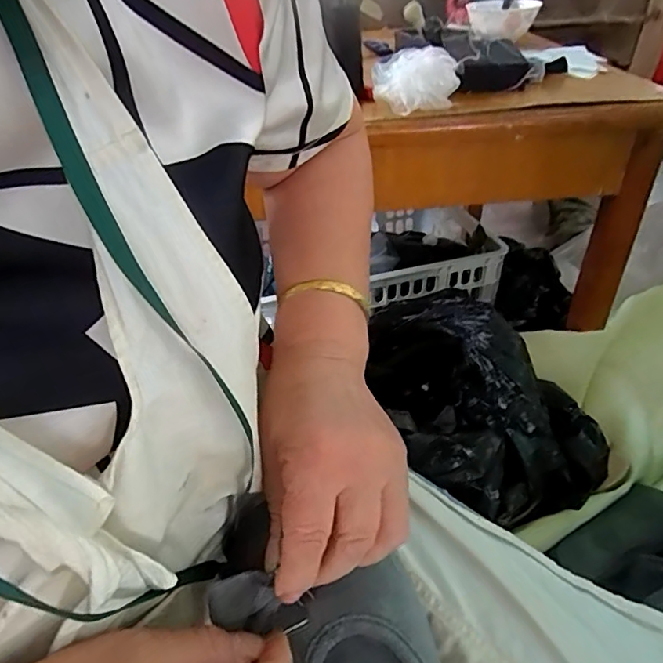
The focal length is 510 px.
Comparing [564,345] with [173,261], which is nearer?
[173,261]

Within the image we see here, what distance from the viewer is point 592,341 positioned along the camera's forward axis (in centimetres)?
94.9

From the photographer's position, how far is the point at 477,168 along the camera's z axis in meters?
0.637

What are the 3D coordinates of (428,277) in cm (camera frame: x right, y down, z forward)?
(17.7, -10.0, 94.0)

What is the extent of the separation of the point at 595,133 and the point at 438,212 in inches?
23.40

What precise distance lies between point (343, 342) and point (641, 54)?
4.401 feet

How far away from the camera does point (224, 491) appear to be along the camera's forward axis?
26.7 centimetres

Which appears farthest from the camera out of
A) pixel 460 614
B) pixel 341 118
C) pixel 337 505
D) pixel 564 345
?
pixel 564 345

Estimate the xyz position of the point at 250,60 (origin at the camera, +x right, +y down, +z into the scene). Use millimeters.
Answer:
(-34, -113, 214)

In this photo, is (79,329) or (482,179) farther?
(482,179)

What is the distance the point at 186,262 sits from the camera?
0.189 metres

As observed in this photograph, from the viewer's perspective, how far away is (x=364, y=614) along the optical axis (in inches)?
10.25

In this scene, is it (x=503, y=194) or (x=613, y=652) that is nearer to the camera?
(x=613, y=652)

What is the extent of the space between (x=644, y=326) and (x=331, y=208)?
114.0 centimetres

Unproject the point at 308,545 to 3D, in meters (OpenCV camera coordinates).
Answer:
(-0.011, 0.098, 0.234)

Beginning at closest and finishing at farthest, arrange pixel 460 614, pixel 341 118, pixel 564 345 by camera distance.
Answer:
pixel 460 614 < pixel 341 118 < pixel 564 345

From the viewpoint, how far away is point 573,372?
3.111ft

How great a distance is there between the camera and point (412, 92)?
58.3 centimetres

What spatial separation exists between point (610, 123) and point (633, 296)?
44.1 centimetres

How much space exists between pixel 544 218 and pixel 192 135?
1533mm

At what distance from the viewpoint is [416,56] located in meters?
0.592

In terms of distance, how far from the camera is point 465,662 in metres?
0.275

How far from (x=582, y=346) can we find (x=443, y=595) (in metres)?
0.784
